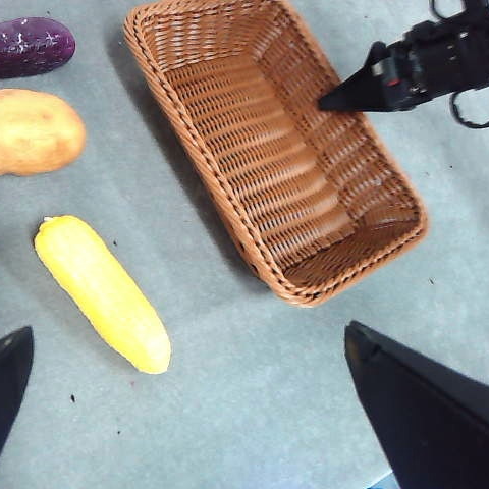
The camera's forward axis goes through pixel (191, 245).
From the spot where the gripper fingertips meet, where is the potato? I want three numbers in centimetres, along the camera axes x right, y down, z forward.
(-11.8, -10.6, 19.4)
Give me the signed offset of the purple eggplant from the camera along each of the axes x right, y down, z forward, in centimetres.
(-13.3, -16.2, 37.9)
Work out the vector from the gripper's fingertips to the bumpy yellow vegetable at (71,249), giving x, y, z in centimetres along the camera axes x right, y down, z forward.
(-8.2, -2.4, 18.5)
